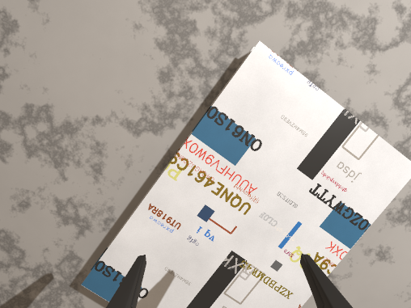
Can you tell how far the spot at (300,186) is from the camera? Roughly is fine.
~23 cm
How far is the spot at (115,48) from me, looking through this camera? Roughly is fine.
~23 cm
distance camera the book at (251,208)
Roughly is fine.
~24 cm
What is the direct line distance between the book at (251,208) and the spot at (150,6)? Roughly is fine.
~18 cm
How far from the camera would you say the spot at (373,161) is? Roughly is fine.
~23 cm
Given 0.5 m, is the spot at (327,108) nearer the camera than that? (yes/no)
yes
